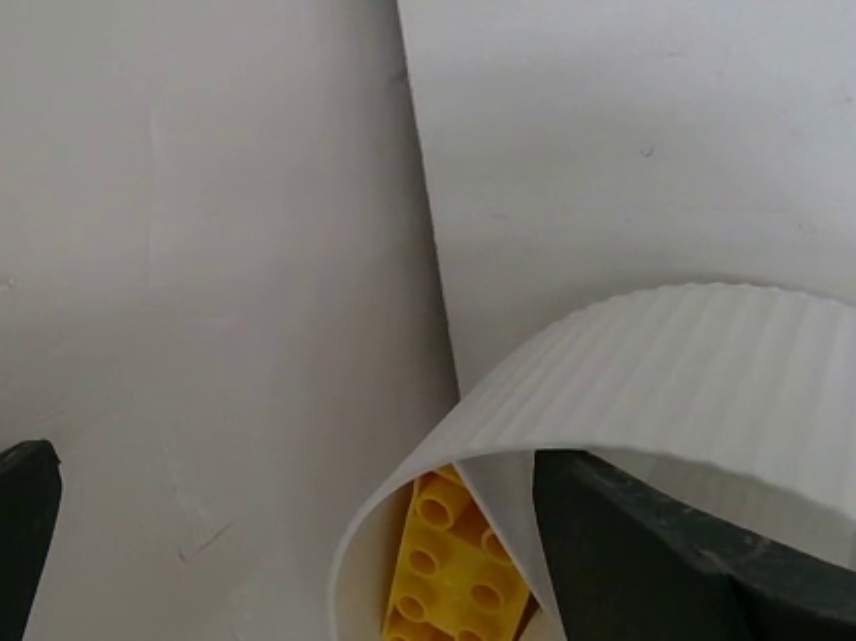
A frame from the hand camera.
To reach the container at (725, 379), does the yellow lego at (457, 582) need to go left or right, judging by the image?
Right.
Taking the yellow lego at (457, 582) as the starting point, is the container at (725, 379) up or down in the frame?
Up.
